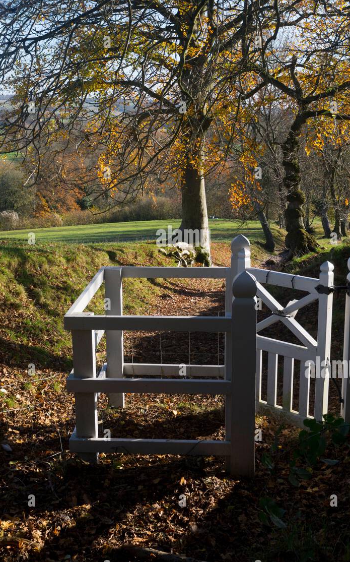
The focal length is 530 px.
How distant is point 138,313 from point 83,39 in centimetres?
617

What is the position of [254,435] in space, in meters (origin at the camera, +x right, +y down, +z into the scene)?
(0.58, 1.13, 3.95)

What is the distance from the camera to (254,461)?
3.96 metres

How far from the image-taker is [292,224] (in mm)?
16316

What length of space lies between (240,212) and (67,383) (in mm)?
24741

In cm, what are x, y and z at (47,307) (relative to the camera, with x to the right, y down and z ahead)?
(-204, 42, 858)

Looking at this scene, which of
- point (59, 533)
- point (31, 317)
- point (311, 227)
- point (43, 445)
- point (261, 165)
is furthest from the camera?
point (311, 227)

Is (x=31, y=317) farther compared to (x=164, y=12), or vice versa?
(x=31, y=317)

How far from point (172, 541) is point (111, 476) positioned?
916mm

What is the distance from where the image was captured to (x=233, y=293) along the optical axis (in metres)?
3.74

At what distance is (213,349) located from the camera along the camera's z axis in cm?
856

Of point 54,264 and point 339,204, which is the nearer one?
point 54,264

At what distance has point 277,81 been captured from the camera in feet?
38.2

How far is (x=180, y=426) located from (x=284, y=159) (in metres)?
11.6

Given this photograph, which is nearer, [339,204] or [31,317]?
[31,317]

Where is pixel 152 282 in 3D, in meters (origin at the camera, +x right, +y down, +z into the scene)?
(-0.52, 0.02, 12.46)

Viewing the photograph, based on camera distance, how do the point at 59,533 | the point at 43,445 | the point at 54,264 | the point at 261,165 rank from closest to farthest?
the point at 59,533 < the point at 43,445 < the point at 54,264 < the point at 261,165

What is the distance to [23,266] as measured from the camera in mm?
9054

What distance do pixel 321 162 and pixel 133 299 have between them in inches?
480

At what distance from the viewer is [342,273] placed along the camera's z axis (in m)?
9.60

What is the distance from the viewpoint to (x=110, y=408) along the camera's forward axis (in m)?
5.58

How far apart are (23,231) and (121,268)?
62.1 ft

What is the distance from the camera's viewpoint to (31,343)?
24.5 ft
